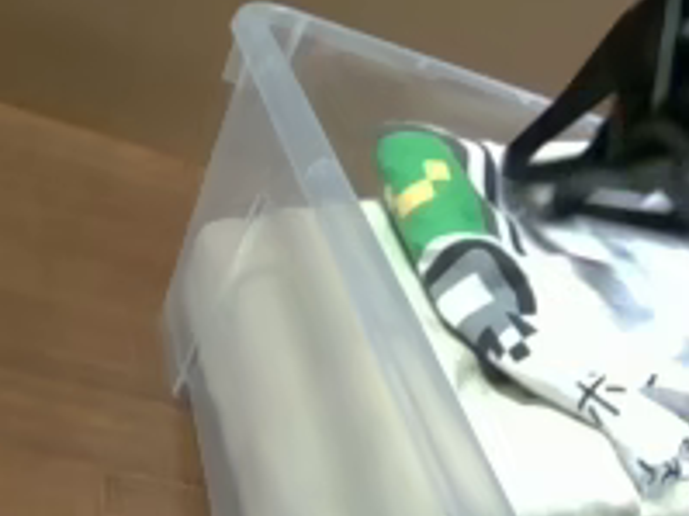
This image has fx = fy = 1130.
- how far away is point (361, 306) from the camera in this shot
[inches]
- 10.9 in
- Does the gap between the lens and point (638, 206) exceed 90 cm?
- No
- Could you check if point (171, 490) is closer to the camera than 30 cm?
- No
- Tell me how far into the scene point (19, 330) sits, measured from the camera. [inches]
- 16.6 in
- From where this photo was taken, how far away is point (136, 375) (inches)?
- 17.0 in
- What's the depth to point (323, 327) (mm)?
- 321 mm
